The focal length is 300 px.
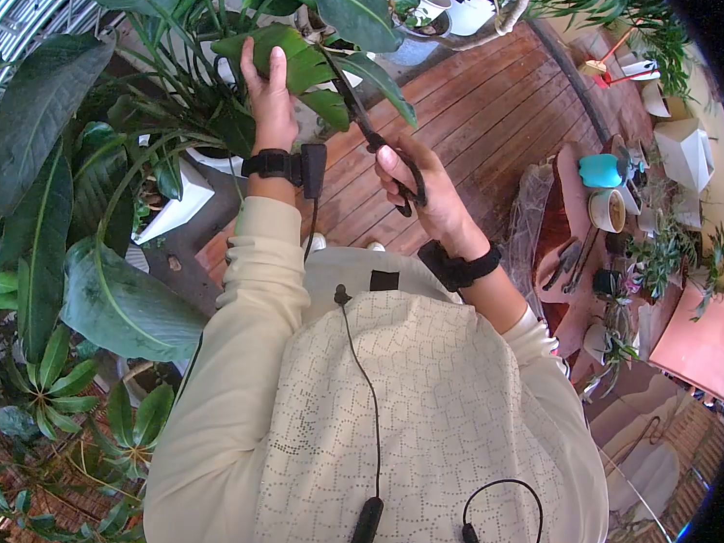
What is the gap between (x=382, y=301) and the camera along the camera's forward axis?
1.003 ft

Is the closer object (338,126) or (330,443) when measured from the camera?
(330,443)

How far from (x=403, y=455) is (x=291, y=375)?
105mm

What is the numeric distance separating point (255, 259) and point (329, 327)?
10.3 cm

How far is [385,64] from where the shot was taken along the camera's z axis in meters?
1.24

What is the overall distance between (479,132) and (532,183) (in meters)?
0.37

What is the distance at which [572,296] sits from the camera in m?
1.06

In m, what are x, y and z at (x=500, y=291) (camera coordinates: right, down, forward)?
(0.159, 0.022, 0.312)

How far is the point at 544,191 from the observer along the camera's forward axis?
120.3 centimetres

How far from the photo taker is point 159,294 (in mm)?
248

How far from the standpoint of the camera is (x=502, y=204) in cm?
142.3

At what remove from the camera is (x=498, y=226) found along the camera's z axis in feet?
4.71

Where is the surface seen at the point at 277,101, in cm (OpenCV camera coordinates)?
(-9.0, -20.0, 29.7)

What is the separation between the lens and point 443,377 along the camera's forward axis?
267 mm

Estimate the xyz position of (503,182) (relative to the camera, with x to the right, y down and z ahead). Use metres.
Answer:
(0.769, -0.462, 1.410)

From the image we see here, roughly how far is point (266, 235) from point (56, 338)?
1.960 feet

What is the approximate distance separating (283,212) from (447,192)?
177 mm

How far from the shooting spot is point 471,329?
32.3cm

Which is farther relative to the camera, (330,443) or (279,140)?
(279,140)

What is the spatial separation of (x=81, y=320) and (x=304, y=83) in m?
0.41
